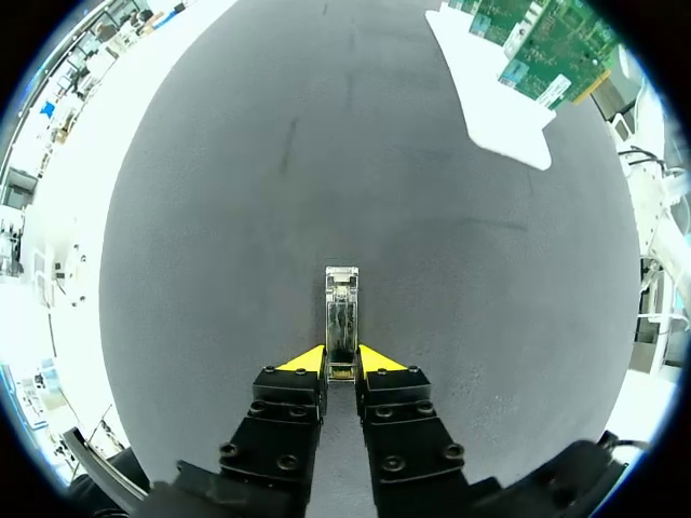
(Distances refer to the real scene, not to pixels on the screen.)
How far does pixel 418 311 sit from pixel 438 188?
67mm

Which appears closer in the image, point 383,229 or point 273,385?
point 273,385

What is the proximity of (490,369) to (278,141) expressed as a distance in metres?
0.18

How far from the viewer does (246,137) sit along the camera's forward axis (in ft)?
0.39

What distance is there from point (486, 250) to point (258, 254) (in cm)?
12.4

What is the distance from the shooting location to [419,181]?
114 mm

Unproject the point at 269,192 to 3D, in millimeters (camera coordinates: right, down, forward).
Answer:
(-42, -38, 114)

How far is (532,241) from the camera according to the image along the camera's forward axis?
111 millimetres

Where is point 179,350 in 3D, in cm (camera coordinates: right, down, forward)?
(-10.5, 5.5, 10.6)

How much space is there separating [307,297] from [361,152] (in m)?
0.08

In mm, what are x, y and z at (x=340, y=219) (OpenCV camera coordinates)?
(-4, -22, 113)

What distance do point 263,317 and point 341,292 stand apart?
42 millimetres

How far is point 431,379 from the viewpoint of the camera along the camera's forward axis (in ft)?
0.34

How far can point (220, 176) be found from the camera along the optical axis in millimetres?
115

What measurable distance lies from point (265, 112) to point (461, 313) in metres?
0.17

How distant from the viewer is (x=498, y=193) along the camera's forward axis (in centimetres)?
11.4

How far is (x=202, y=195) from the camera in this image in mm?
115

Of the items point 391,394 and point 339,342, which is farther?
point 339,342

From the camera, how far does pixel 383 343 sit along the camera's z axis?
10.7 cm

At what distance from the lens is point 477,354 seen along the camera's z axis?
106 mm

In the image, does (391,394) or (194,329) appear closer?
(391,394)
